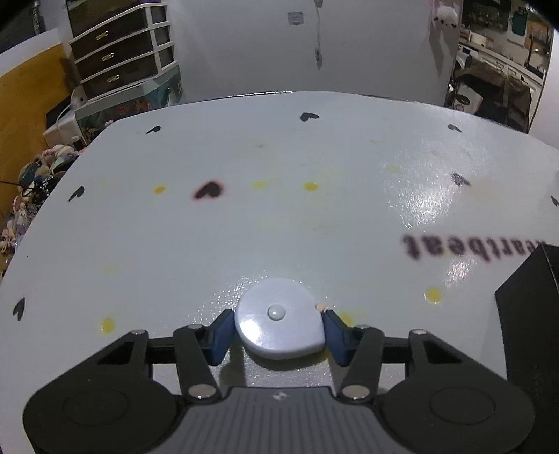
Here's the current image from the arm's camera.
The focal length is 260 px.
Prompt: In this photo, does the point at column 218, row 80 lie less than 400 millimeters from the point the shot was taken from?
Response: No

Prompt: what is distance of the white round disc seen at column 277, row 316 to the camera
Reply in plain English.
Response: About 142 millimeters.

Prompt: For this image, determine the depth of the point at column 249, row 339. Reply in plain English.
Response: The depth is 135 millimeters.

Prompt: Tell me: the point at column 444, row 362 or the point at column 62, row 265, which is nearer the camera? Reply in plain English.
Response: The point at column 444, row 362 is in front.

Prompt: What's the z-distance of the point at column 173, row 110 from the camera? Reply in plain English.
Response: The depth is 399 millimeters.

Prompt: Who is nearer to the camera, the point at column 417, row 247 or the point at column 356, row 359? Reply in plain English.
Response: The point at column 356, row 359.

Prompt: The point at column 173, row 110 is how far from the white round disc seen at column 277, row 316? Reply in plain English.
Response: About 439 millimeters.

